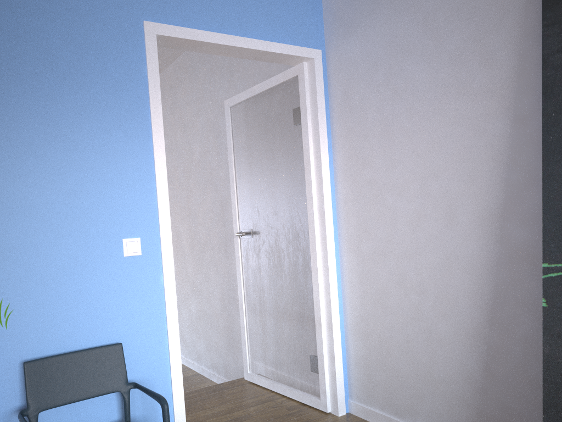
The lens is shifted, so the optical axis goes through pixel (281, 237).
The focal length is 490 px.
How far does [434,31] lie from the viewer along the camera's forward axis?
2180 mm

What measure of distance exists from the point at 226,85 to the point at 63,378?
2.67 meters

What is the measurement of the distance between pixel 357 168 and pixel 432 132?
0.54m

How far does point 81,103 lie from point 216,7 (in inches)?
34.2

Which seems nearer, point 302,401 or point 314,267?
point 314,267

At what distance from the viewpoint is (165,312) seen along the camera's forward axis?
90.5 inches

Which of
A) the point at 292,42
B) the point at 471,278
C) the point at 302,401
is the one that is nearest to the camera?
the point at 471,278

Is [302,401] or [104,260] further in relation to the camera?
[302,401]

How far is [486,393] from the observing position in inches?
82.4

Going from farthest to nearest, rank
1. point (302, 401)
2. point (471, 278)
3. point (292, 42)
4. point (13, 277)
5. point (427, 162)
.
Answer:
point (302, 401) → point (292, 42) → point (427, 162) → point (471, 278) → point (13, 277)

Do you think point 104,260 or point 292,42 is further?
point 292,42

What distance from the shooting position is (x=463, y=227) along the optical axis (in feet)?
6.98

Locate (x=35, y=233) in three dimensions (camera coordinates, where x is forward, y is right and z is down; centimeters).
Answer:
(201, -101, -2)

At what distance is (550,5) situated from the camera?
1700 millimetres

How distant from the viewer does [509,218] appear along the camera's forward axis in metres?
1.94

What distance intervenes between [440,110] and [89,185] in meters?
1.59

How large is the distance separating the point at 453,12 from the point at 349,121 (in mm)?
777

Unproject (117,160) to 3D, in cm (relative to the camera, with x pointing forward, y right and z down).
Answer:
(219, -74, -35)

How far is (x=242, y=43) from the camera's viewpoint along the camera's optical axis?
2527mm

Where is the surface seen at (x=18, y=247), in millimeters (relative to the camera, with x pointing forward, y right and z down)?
(1975, -1065, 40)

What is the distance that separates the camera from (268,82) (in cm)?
311

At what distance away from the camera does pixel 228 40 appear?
8.15 feet

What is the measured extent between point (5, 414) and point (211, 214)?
8.60 ft
